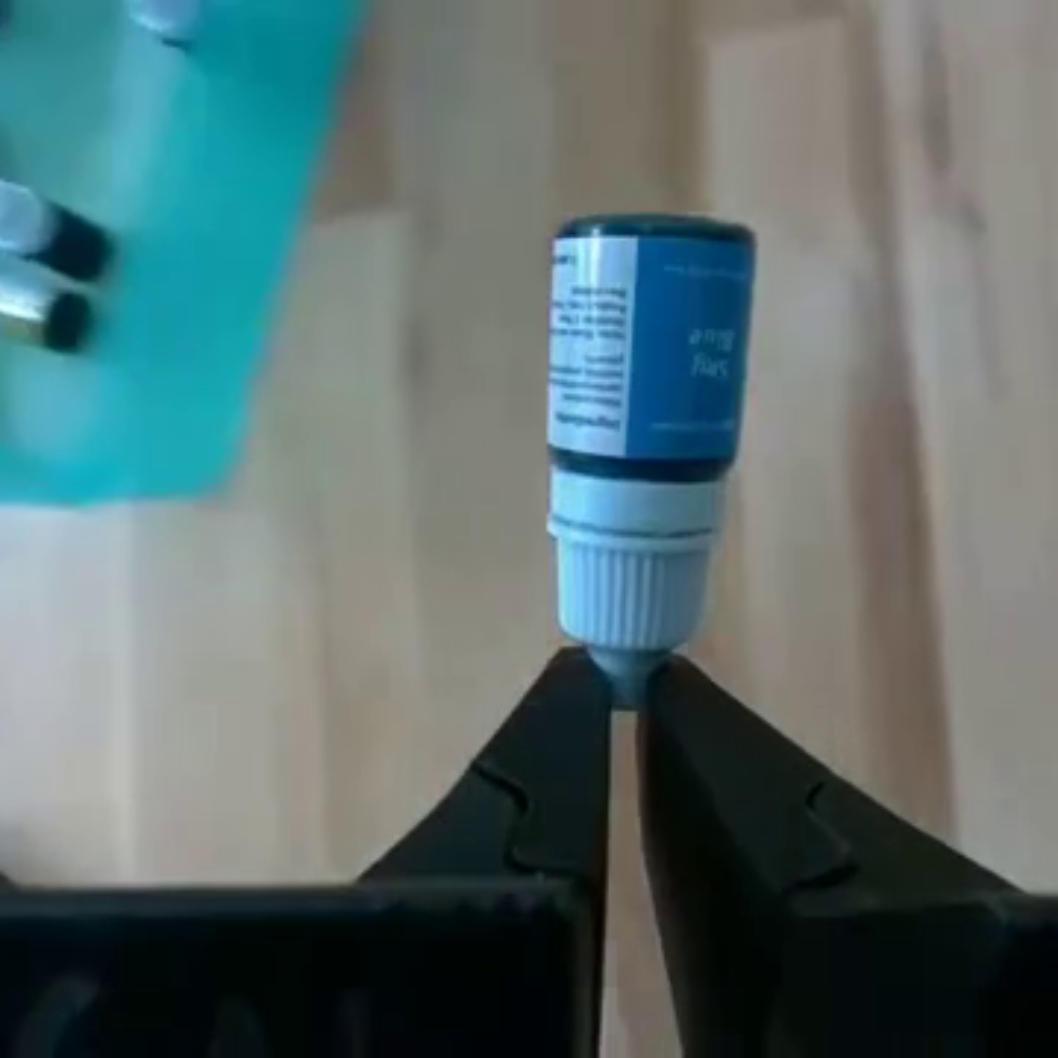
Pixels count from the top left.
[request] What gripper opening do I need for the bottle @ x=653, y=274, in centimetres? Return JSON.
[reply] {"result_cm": 1.7}
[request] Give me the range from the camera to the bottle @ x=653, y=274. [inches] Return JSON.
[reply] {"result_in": 3.4}
